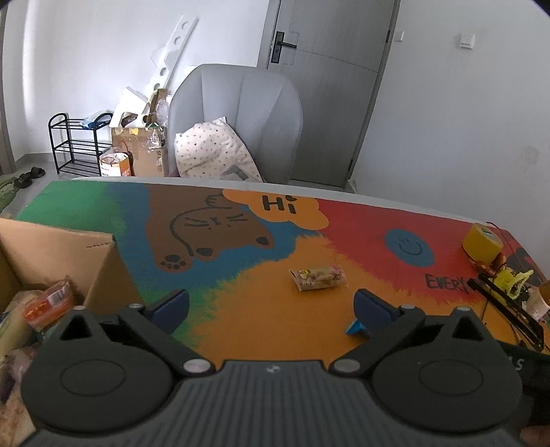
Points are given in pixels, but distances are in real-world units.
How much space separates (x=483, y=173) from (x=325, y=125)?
124.9 centimetres

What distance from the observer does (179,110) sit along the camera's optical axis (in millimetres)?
764

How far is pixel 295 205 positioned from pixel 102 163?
1527 mm

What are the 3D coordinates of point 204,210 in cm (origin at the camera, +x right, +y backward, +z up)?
(-9.6, -35.2, 2.9)

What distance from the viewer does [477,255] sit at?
14.15 inches

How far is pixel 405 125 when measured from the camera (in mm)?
1248

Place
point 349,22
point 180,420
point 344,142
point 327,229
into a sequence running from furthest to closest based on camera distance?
1. point 344,142
2. point 349,22
3. point 327,229
4. point 180,420

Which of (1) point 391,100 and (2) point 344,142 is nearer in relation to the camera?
(1) point 391,100

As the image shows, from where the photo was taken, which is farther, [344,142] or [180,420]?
[344,142]

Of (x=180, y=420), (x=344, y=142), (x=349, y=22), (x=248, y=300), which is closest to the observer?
(x=180, y=420)

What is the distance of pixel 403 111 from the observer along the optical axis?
4.144 ft

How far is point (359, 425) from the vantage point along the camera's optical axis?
39mm

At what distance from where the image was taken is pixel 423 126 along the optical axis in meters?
1.09

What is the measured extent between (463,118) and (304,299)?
1091 millimetres

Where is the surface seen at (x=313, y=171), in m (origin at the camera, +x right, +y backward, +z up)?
(0.325, -1.983, 0.467)

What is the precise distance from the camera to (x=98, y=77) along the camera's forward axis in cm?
133.6

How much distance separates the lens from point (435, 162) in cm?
100.9

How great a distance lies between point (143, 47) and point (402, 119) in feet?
5.81

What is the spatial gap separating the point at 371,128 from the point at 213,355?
6.159 feet

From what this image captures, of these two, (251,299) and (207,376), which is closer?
(207,376)

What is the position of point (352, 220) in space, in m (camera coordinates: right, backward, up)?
(0.127, -0.394, 0.015)

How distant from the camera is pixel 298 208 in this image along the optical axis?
0.39 metres

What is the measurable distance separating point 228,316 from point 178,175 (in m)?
0.70
